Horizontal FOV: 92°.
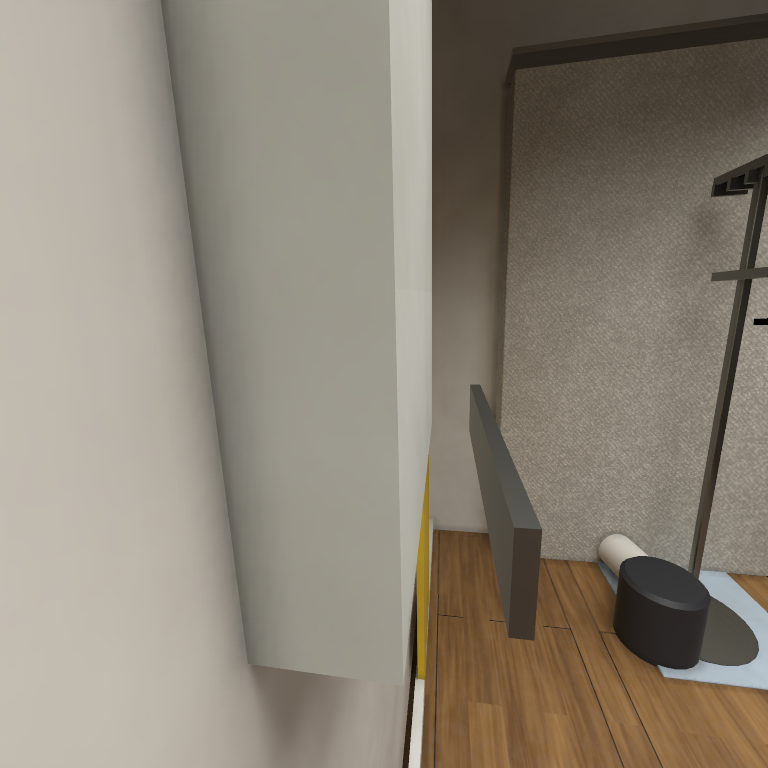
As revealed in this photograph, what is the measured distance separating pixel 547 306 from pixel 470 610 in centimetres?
180.3

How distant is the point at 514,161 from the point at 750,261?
118.7cm

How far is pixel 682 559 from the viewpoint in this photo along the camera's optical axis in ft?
7.636

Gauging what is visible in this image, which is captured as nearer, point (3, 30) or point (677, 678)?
point (3, 30)

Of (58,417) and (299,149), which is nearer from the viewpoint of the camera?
(58,417)

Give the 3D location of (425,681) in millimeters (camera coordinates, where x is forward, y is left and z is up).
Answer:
(1701, -193, -1382)

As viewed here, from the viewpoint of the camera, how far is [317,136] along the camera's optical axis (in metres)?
0.193

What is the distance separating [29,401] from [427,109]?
1.992 feet

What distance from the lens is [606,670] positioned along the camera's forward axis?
5.667ft

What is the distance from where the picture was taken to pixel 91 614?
0.511ft

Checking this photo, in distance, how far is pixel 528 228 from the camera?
6.774ft

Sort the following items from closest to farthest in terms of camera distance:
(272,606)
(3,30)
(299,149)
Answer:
(3,30), (299,149), (272,606)

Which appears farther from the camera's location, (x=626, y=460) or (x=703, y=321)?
(x=626, y=460)

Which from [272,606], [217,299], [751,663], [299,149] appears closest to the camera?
[299,149]

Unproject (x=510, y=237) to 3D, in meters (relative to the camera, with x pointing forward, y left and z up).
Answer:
(2.089, -0.722, 0.836)

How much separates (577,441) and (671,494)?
65.2cm

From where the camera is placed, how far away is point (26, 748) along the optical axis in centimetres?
13.2

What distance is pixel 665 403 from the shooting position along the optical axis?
2146mm

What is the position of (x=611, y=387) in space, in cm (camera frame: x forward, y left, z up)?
(217.5, -135.1, -2.1)

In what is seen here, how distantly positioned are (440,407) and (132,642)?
8.218ft

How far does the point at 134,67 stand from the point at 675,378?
8.672 ft

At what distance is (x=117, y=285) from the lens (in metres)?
0.167

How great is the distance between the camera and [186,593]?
0.700 ft
